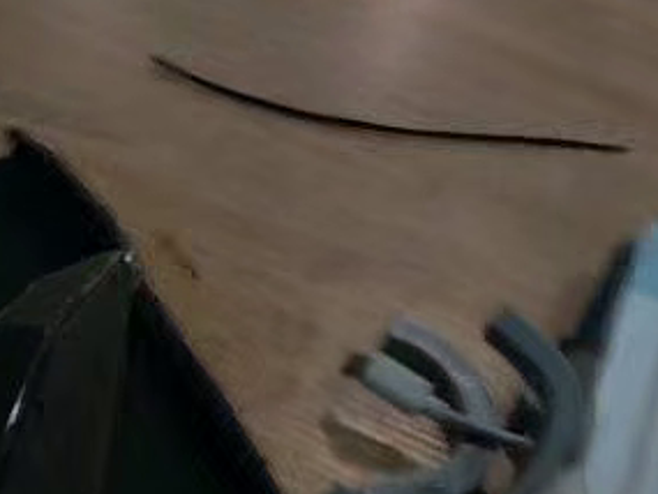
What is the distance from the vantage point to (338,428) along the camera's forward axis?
0.814ft

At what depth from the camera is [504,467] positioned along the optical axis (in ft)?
0.790

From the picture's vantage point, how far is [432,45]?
0.436 metres

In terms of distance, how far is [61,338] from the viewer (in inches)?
3.45

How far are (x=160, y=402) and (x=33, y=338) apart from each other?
0.141 meters

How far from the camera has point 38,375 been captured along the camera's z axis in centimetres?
8.2

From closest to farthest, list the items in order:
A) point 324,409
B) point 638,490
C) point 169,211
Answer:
point 638,490
point 324,409
point 169,211

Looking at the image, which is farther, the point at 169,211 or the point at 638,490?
the point at 169,211

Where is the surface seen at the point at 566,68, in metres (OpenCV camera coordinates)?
(0.116, -0.087, 0.451)

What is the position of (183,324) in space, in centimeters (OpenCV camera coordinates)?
(-4.0, 2.1, 26.5)

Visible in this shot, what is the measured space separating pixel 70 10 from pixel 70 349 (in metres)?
0.324

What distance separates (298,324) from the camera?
0.899 ft

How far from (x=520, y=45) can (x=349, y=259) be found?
0.683 feet

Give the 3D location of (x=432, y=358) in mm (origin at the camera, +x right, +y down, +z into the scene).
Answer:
(29, 30, 263)

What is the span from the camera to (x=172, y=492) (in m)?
0.205

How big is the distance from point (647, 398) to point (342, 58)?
0.739ft

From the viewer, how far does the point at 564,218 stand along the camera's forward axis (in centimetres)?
34.6

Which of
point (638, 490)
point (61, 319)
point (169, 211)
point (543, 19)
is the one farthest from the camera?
point (543, 19)

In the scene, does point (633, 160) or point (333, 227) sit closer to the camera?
point (333, 227)

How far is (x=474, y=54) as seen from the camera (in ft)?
1.442

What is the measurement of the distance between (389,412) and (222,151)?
0.120 m

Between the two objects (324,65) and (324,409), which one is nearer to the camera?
(324,409)

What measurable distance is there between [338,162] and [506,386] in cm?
11.1
